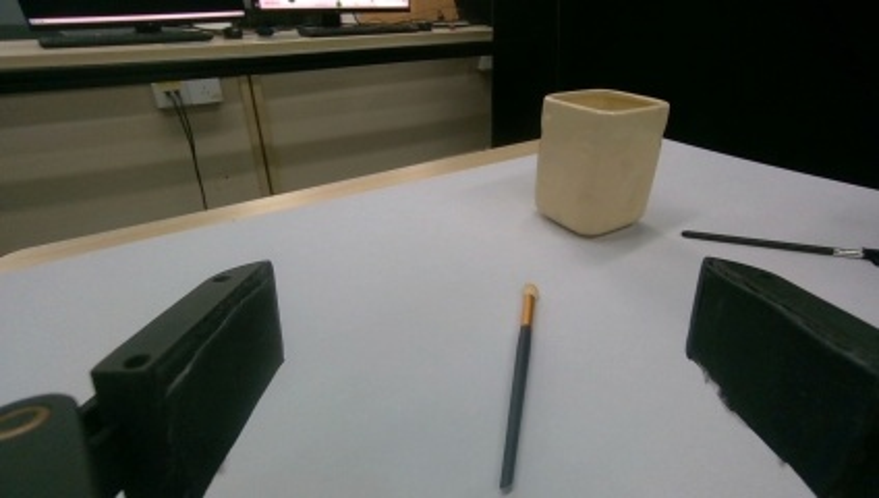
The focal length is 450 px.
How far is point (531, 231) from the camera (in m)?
0.408
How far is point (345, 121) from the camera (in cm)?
159.0
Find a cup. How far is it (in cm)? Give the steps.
Position in the image: (602, 125)
Edge pixels: (539, 152), (654, 172)
Size in the image = √((654 - 539)² + (172 - 152)²) = 117 px
Real size ≈ 9.8 cm
Depth = focal length · real size / size in the image = 450 · 9.8 / 117 = 37.7 cm
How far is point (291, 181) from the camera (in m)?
1.572
